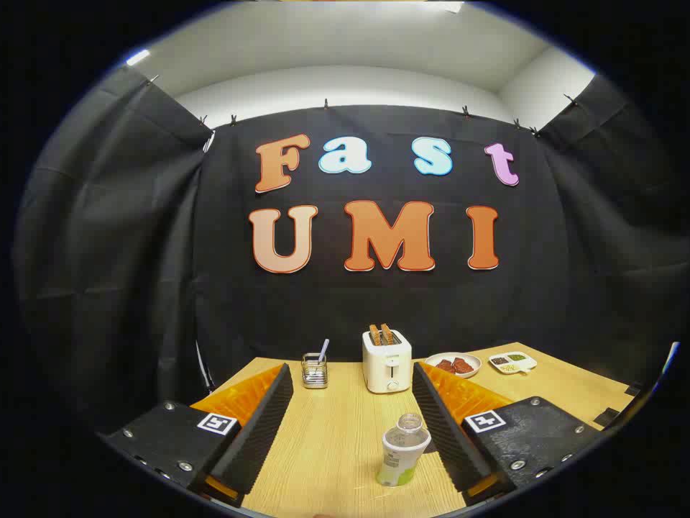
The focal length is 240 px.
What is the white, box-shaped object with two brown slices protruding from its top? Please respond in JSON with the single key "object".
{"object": "toaster"}
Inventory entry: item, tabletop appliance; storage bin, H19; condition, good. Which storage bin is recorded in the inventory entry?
Storage bin H19
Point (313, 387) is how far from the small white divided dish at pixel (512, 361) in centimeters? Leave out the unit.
65.9
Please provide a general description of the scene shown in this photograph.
A wide-angle view shows a light wooden table with several items on it, seen from between two black and orange gripper jaws. Black fabric hangs around the table, and large colourful letters are attached to the fabric at the back. Part of a pale ceiling and wall is visible above the fabric.
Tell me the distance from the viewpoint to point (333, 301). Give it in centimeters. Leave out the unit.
84.3
